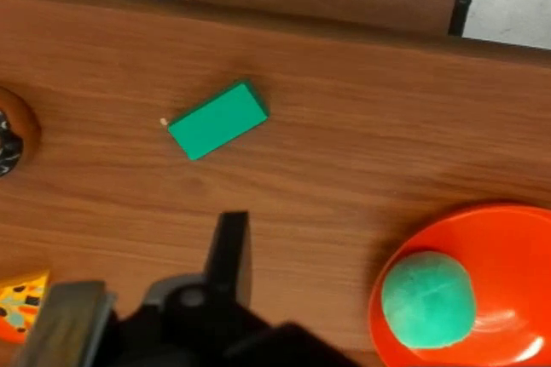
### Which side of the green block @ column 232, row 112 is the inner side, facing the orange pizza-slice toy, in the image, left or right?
Left

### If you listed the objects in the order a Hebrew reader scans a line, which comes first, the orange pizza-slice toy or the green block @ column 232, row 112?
The green block

